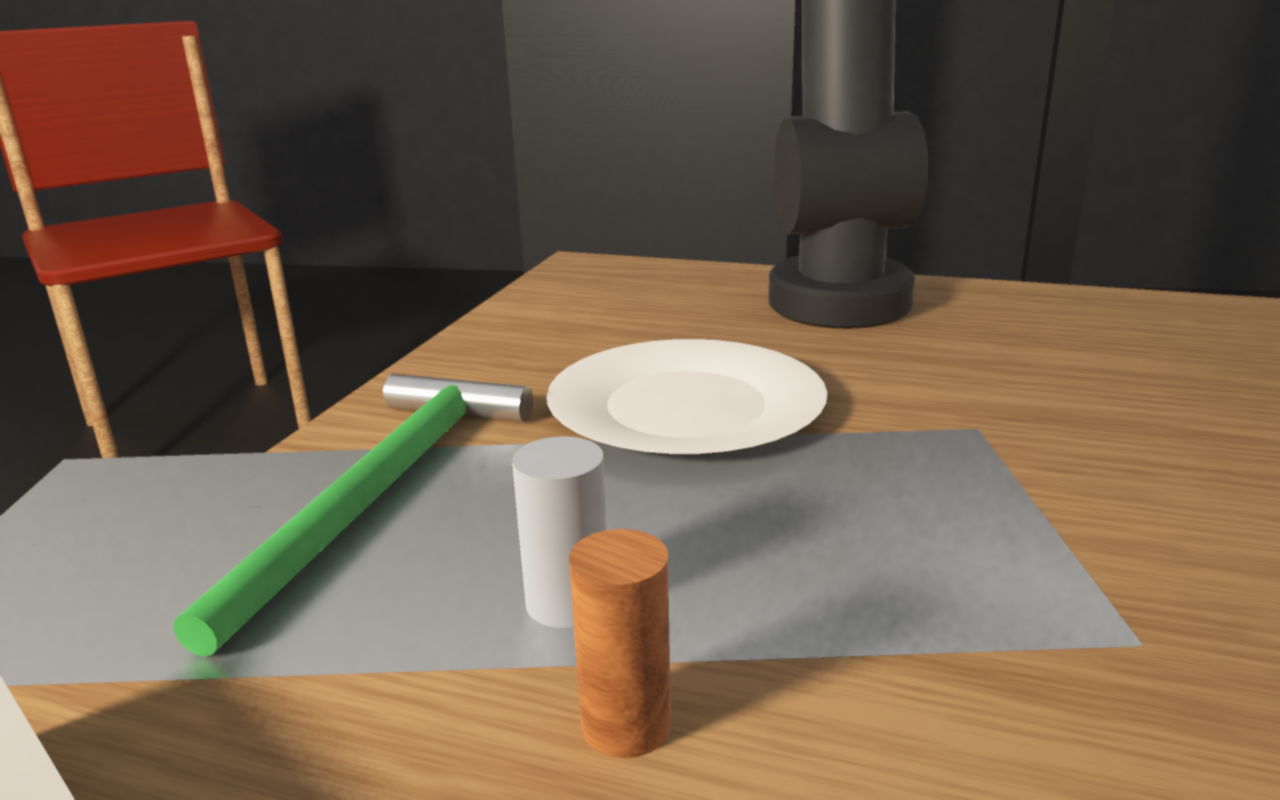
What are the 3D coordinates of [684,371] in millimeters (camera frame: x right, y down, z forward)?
(36, -23, 778)

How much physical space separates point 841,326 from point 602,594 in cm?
54.7

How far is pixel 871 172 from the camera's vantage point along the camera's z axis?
825 mm

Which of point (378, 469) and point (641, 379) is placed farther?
point (641, 379)

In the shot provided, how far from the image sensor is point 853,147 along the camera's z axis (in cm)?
82.4

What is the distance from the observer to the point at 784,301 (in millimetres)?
888

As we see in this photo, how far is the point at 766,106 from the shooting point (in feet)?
6.482

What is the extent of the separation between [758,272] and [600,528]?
607mm

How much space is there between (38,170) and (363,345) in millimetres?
872

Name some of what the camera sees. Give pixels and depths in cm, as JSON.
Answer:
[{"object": "hammer", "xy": [344, 500], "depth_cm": 57.0}]

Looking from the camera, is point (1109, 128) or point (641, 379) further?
point (1109, 128)

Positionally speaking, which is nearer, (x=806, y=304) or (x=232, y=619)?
(x=232, y=619)

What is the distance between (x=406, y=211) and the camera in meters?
3.240

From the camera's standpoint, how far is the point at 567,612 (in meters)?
0.485

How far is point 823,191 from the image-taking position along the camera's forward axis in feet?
2.713

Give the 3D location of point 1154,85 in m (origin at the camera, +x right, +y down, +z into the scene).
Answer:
(1.430, -0.874, 2.675)

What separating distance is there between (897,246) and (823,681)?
8.885 feet

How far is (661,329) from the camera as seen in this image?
34.69 inches
